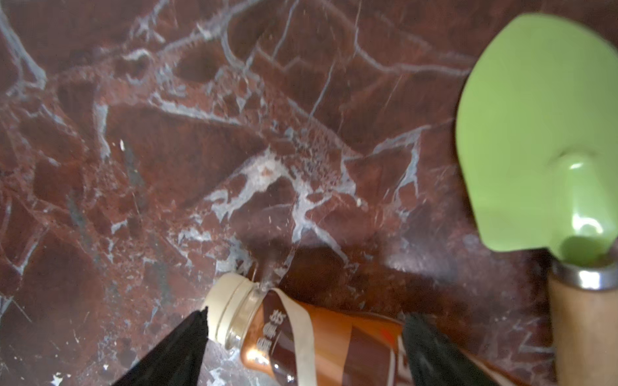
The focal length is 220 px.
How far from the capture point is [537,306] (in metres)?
0.123

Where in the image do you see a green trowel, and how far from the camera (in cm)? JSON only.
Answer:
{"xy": [540, 133], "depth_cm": 10.1}

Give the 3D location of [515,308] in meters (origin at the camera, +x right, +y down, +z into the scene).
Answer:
(0.113, 0.059, 0.124)

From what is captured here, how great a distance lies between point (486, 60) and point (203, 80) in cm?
13.8

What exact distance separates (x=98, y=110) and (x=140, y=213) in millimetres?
60

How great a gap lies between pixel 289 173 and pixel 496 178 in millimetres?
99

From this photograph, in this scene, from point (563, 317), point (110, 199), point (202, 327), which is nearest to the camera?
point (202, 327)

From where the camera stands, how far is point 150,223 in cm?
13.6

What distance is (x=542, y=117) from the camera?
0.101m

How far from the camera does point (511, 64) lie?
10.2 centimetres

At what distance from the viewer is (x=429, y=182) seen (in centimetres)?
11.7

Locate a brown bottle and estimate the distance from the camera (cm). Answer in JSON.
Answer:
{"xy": [319, 344], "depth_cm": 10.0}

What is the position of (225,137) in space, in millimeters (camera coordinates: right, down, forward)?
(-47, -29, 122)

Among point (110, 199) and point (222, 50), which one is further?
point (110, 199)

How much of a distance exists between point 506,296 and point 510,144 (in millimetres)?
78

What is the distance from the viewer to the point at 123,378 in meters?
0.058

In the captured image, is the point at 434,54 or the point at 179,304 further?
the point at 179,304

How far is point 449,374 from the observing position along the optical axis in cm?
6.8

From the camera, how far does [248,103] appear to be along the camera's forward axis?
0.118m
